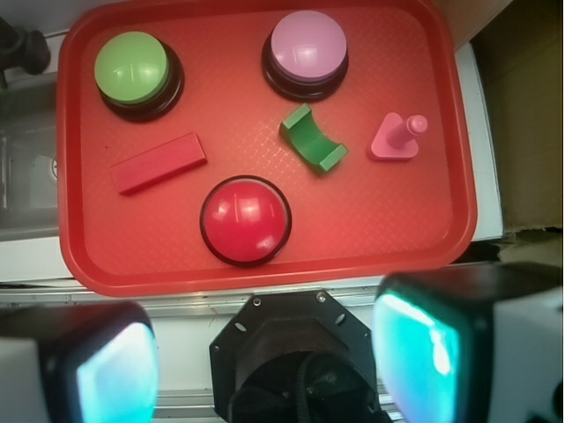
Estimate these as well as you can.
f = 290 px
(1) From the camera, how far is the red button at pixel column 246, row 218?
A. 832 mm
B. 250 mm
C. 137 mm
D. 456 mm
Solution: B.
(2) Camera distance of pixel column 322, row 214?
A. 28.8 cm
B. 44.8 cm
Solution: A.
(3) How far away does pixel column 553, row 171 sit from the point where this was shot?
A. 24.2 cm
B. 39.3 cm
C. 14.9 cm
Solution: A.
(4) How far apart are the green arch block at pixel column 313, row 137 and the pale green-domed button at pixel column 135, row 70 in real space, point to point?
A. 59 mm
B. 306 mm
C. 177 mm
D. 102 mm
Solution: C.
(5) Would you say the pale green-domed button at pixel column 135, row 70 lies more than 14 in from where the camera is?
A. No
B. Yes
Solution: A.
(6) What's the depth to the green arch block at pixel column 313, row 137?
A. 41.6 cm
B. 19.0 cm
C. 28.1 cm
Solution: C.
